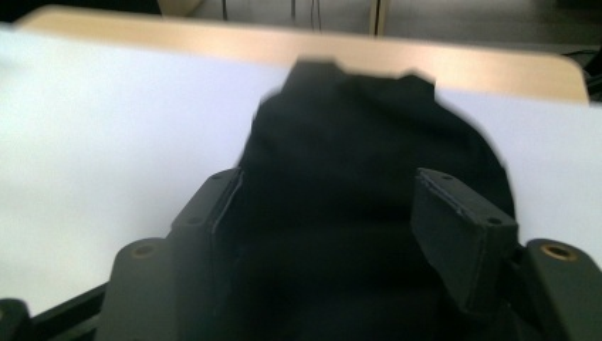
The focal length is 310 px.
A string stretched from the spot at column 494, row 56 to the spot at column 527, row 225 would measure 22.6 cm.
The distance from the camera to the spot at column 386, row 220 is 20.3 cm.
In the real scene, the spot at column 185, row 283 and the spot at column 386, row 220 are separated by 16.4 cm, point to point.
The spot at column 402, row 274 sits 18.2 cm from the camera.
